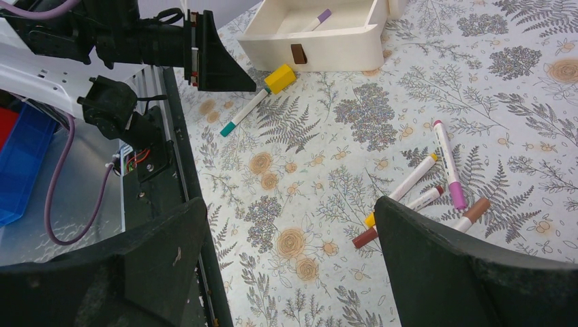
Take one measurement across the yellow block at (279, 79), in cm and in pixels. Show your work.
Real size ≈ 5.2 cm
Opposite edges: (269, 87), (292, 70)
Apparent size = sqrt((292 - 269)^2 + (87 - 70)^2) = 29 px
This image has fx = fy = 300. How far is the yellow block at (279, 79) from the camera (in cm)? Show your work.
Depth = focal length * real size / apparent size = 300 * 5.2 / 29 = 53.8 cm
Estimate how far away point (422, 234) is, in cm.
9.4
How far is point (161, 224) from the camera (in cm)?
10.3
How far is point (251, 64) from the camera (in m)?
0.624
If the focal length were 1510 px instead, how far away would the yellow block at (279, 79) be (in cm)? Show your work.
Depth = focal length * real size / apparent size = 1510 * 5.2 / 29 = 270.8 cm
